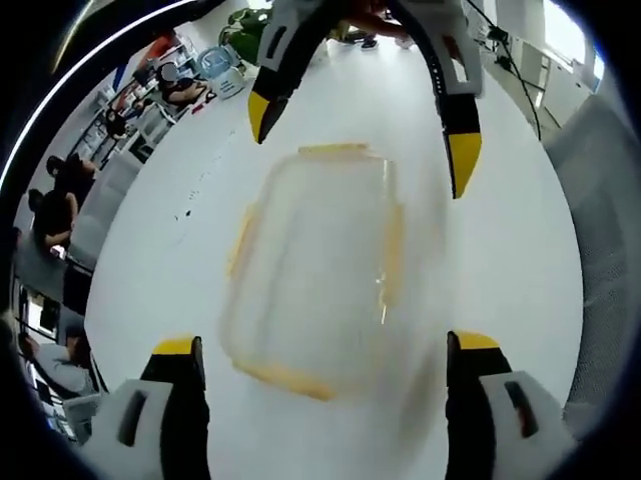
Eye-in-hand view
Prompt: Relative to the camera, is pixel 253,363 farther off than pixel 466,83?
1: Yes 2: No
Response: 1

Prompt: How far into the scene is pixel 185,87, counting from the camera?
1: 214mm 2: 1075mm 3: 628mm 4: 367mm
Response: 2

Prompt: Which of pixel 315,127 and pixel 279,346 is at the front, depth-wise?
1: pixel 279,346 2: pixel 315,127
Response: 1

Prompt: From this vantage point, how far off is pixel 217,384?
1: 620mm 2: 267mm 3: 407mm 4: 175mm
Response: 4

